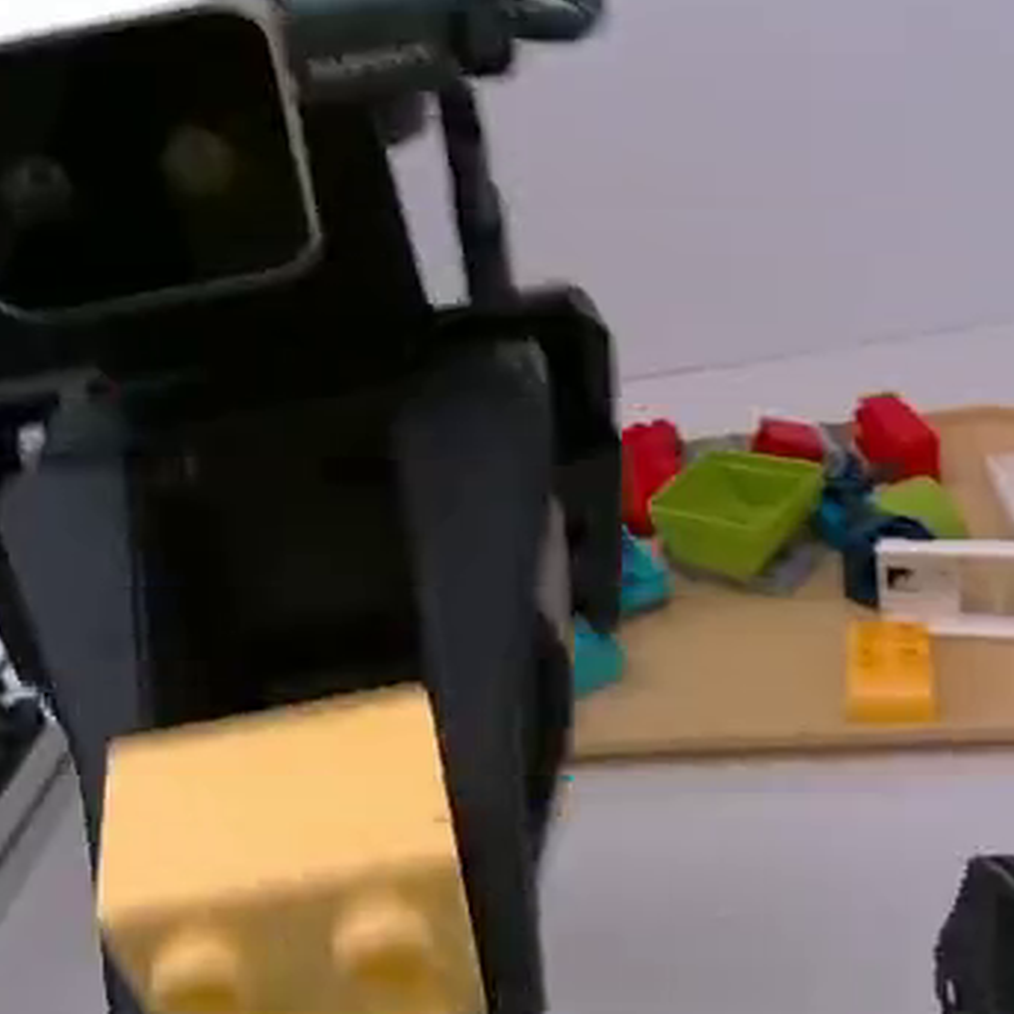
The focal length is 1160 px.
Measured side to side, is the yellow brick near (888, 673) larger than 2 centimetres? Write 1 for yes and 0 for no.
1
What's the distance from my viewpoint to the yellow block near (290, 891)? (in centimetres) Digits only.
10
